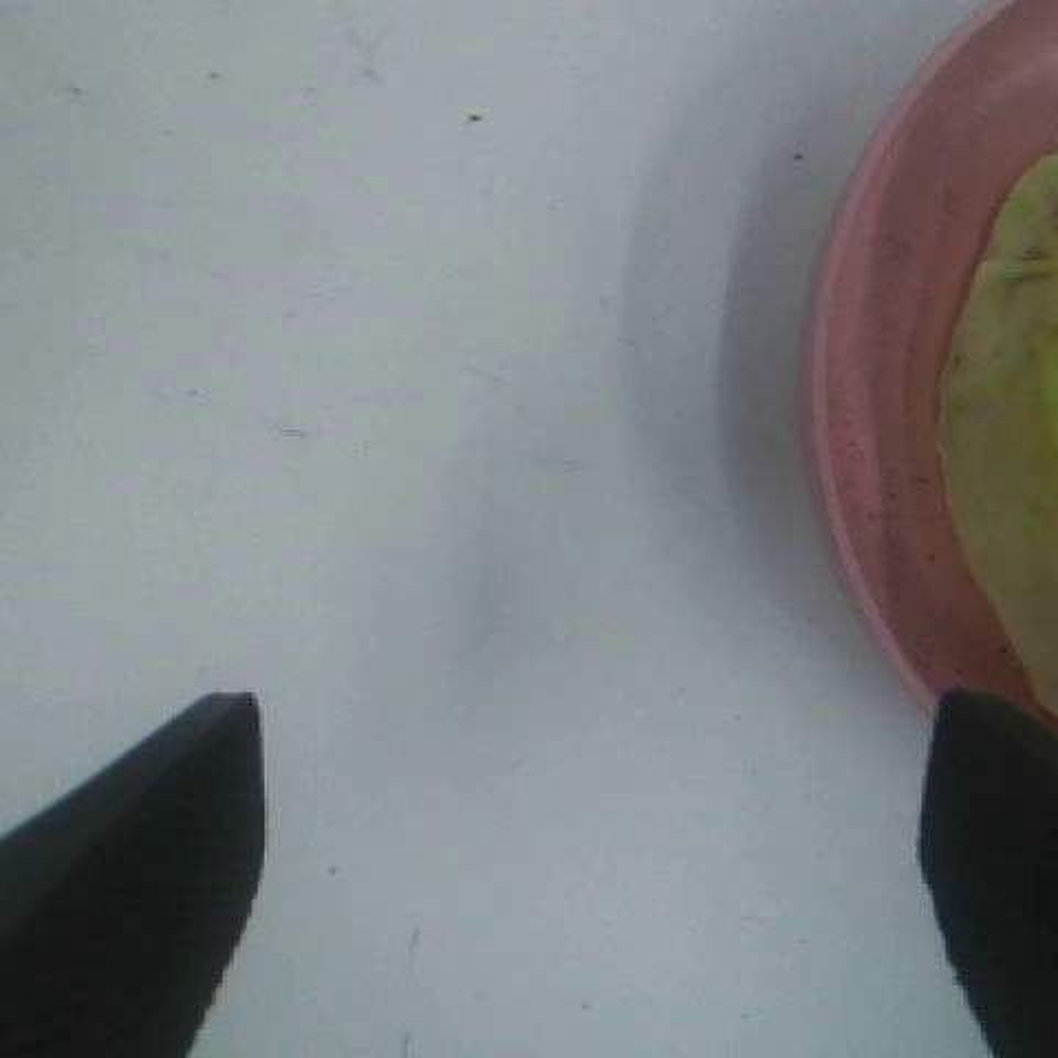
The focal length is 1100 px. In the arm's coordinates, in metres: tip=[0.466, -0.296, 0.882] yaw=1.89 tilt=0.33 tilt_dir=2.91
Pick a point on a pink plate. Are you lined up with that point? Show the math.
Pink plate: at (1032, 67)
Spot straight below the gripper: (483, 571)
Gap right in the picture ≈ 0.123 m
Gap up in the picture ≈ 0.115 m
Picture right, in the arm's axes = (cos(yaw), sin(yaw)) = (cos(1.89), sin(1.89)) = (-0.314, 0.949)
Picture up, in the arm's axes = (-sin(yaw), cos(yaw)) = (-0.949, -0.314)
Move = gap right × picture right + gap up × picture up = 0.123 × (-0.314, 0.949) + 0.115 × (-0.949, -0.314) = (-0.148, 0.081) m
Target = tip + move = (0.466, -0.296) + (-0.148, 0.081) = (0.318, -0.215) m
Length of the move = √((-0.148)² + 0.081²) = 0.169 m
Lined up (within 0.02 m)? 0.169 ≥ 0.02, so no
